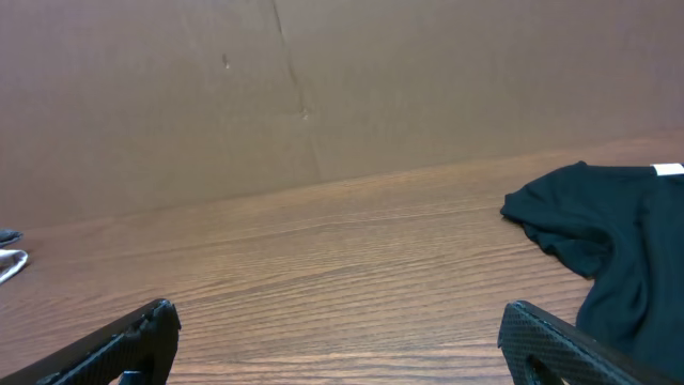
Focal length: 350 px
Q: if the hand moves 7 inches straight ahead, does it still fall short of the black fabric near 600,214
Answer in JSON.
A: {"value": true}
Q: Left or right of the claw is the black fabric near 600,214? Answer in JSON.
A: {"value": "right"}
